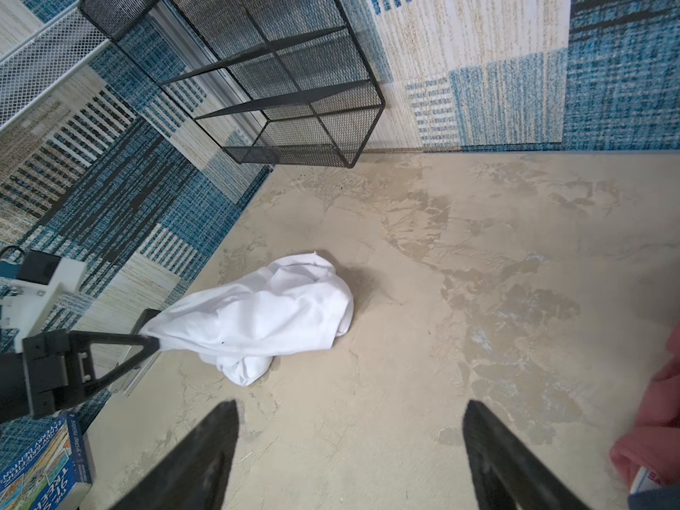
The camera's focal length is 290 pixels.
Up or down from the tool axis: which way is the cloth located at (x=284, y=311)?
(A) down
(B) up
(A)
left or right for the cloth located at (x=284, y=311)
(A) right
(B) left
(B)
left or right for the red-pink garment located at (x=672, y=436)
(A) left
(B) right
(B)
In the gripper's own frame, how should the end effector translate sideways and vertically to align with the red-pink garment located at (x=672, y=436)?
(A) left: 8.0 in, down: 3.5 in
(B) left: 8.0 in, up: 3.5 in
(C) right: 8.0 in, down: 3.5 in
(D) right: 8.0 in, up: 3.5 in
(C)
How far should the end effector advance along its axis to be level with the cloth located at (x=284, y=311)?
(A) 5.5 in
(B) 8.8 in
(B)
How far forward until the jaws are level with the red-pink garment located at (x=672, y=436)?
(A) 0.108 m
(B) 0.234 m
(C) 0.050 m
(C)
